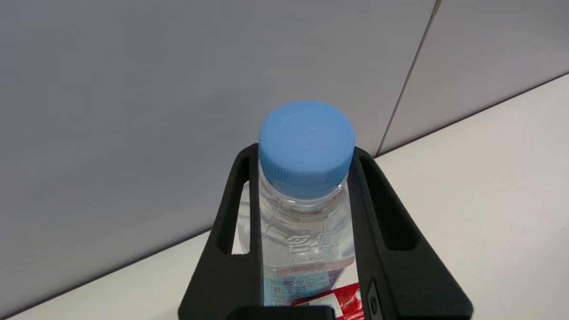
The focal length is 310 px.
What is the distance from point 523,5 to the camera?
28.0 cm

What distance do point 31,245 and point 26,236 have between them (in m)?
0.013

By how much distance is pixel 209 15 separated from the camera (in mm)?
154

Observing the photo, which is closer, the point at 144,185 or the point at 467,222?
the point at 144,185

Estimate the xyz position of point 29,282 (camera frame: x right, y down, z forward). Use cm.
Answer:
(-20.0, 9.6, 23.8)

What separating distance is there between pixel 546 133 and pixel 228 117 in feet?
1.331

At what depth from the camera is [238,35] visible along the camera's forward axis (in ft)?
0.557

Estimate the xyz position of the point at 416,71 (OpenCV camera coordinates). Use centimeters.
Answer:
(11.5, -7.8, 27.6)

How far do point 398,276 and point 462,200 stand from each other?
286 mm

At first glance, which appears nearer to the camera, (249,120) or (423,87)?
(249,120)

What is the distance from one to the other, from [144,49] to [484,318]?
318 millimetres

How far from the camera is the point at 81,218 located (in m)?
0.213

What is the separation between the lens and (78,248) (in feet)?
0.773

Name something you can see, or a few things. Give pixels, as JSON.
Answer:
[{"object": "soda water", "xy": [305, 194]}]

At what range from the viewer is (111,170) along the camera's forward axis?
0.641 ft

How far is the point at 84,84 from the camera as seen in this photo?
149 millimetres

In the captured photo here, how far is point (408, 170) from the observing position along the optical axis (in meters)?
0.353

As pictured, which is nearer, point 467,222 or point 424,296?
point 424,296
